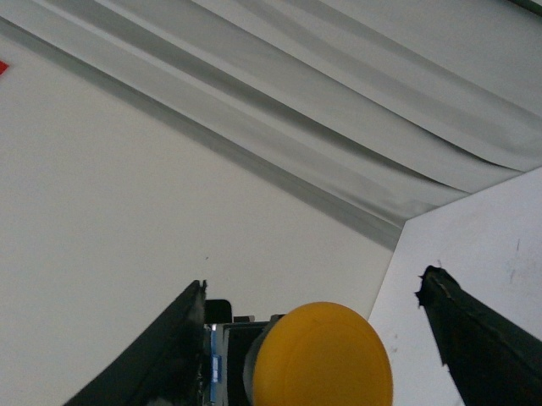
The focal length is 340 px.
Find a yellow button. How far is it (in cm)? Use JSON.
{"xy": [323, 357], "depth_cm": 7.3}
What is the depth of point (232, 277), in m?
0.790
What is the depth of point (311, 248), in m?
0.837
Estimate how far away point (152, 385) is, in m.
0.068
